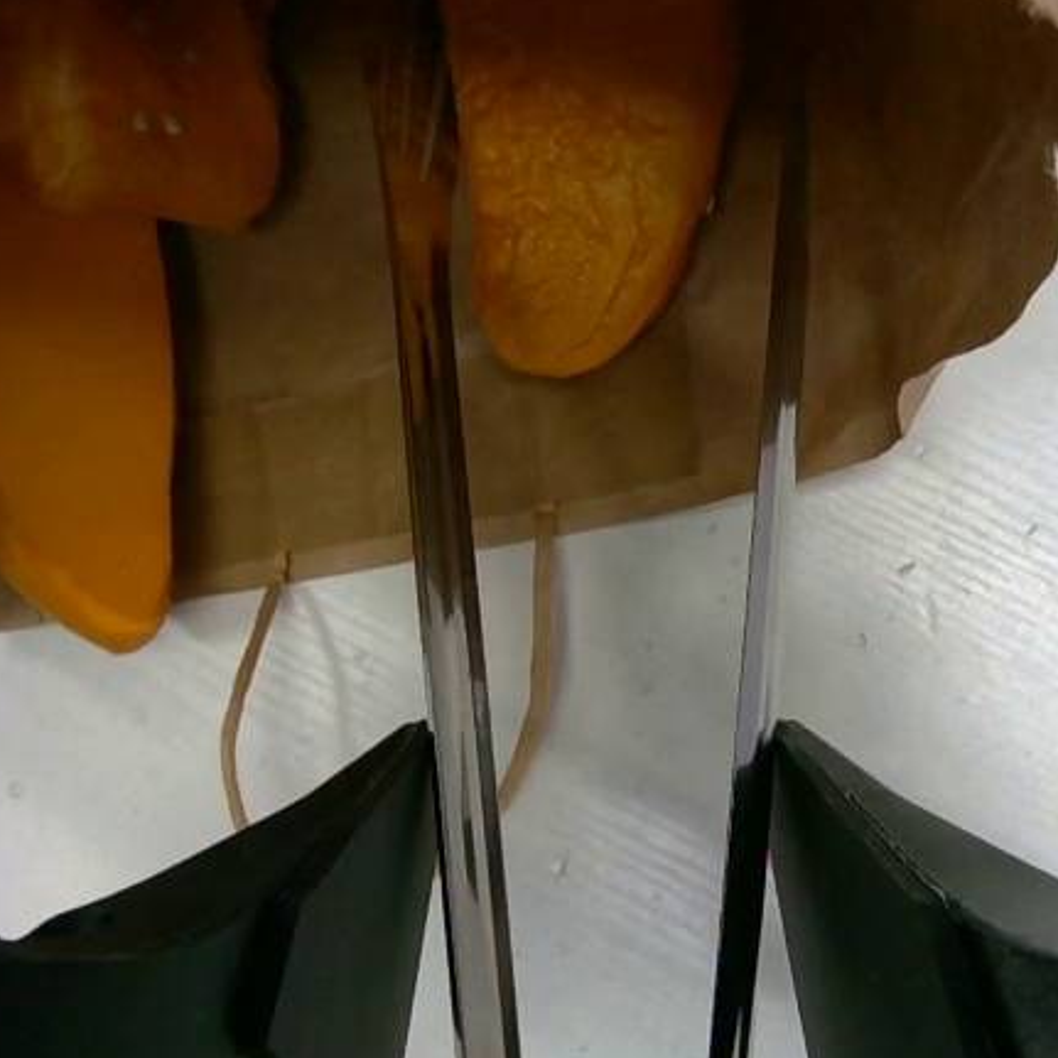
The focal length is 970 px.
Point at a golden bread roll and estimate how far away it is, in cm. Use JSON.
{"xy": [592, 89], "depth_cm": 18.6}
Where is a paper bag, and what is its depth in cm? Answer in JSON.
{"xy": [285, 293], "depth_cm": 24.4}
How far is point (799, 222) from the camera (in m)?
0.212
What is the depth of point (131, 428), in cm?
22.1
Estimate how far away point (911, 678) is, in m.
0.214
